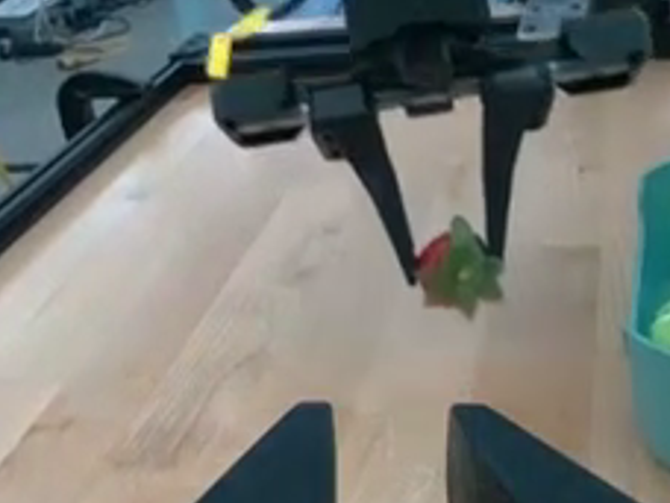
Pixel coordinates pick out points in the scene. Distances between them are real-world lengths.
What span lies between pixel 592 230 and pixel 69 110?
0.458m

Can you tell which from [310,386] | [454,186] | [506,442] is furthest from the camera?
[454,186]

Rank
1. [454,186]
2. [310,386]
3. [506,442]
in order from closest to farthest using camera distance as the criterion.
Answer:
1. [506,442]
2. [310,386]
3. [454,186]

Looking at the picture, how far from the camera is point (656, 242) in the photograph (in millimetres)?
428

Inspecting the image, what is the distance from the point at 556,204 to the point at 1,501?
0.327m

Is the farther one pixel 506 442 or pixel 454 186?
pixel 454 186

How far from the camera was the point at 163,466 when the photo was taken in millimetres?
380

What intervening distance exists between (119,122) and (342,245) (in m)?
0.279

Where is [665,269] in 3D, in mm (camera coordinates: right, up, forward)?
(149, -8, 433)

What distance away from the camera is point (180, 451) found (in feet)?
1.267

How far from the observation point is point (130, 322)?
484 millimetres

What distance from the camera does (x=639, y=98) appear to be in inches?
25.82

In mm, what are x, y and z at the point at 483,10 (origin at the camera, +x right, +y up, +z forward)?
(58, 95, 381)

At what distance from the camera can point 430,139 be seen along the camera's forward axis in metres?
0.642

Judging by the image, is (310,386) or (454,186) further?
(454,186)

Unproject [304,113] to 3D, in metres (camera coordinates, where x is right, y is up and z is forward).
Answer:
(-0.014, 0.059, 0.409)

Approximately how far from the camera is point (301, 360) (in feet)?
1.423

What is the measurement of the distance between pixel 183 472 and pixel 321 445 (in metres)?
0.295

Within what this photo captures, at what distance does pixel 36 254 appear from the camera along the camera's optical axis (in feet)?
1.873

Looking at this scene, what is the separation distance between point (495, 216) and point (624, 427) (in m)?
0.101

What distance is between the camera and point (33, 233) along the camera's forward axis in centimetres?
59.8

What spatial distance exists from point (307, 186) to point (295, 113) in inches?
7.93
